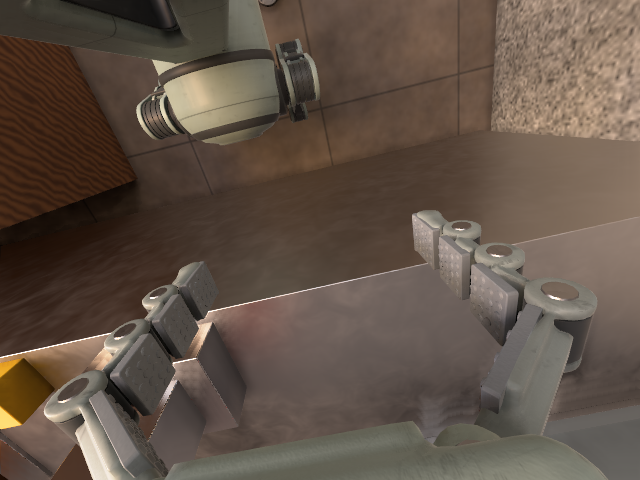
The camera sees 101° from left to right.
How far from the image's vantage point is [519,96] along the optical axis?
1.020 m

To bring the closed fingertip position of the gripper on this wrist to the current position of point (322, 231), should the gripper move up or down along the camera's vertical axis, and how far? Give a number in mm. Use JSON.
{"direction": "up", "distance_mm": 27}

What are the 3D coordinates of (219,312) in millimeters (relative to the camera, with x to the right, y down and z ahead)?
(-156, 112, 408)

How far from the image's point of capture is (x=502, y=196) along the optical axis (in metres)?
0.536

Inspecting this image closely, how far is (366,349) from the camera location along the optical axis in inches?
18.04

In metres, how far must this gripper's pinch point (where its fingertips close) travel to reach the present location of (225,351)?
0.364

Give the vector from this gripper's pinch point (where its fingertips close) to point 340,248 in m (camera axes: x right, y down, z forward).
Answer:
(0.044, 0.008, 0.343)

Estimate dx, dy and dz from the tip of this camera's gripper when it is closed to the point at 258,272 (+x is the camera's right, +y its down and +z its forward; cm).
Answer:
(-10.7, 5.1, 33.1)

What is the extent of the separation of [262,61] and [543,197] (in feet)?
2.053

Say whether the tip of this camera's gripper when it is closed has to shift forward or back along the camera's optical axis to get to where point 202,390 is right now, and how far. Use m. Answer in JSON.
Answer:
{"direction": "forward", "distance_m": 0.229}

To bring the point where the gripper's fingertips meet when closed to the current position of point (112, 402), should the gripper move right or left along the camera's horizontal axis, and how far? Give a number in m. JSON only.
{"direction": "left", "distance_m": 0.056}

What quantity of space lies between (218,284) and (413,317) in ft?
1.123

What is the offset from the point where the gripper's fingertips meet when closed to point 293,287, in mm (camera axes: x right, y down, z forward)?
(-36, 66, 263)

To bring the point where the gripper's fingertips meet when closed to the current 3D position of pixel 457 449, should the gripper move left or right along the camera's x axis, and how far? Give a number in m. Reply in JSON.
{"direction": "right", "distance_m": 0.024}

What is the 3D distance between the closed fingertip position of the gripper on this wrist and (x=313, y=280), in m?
0.273

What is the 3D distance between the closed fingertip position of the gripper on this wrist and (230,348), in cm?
36.8

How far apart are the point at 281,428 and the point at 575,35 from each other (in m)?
1.310

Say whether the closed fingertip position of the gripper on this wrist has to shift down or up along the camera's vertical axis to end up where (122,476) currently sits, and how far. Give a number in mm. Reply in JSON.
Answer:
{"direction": "down", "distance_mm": 44}

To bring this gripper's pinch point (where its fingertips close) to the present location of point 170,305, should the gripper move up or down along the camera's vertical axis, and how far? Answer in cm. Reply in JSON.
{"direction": "down", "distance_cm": 2.0}

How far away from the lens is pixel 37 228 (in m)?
1.305
